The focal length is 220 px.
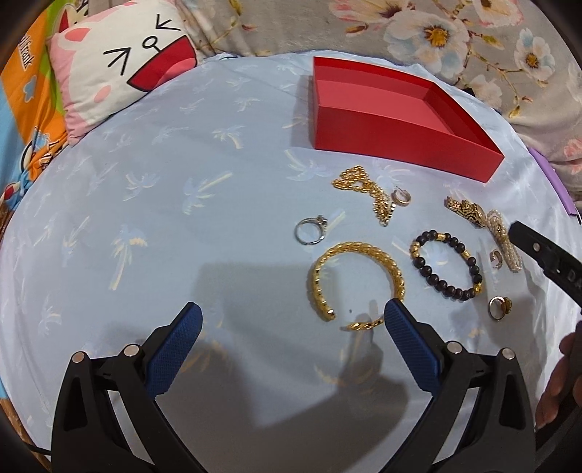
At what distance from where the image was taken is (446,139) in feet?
0.563

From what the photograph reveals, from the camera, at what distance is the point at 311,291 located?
131mm

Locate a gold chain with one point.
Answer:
(379, 203)

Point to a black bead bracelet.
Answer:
(447, 266)

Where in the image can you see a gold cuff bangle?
(358, 286)

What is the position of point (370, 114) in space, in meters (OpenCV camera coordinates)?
(0.070, -0.107, 0.168)

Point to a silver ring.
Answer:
[309, 231]

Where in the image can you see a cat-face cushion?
(120, 69)

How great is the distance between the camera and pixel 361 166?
0.194 metres

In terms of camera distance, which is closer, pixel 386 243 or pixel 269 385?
pixel 269 385

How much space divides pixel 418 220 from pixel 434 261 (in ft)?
0.126

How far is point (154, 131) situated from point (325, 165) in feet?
0.757

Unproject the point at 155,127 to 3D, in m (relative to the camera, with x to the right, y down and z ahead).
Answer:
(-0.189, -0.152, 0.243)

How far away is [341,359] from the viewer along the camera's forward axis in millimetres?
108

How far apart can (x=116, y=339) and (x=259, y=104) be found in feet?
1.013

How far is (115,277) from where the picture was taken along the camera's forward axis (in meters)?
0.127

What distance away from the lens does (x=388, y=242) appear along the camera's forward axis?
15.1cm

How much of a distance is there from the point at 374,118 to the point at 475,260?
150 millimetres

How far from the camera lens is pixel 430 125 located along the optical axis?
267 millimetres

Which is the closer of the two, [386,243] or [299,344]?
[299,344]

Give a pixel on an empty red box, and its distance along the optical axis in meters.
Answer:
(400, 120), 0.166 meters

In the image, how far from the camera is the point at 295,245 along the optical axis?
14.8cm

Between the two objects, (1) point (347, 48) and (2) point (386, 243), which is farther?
(1) point (347, 48)
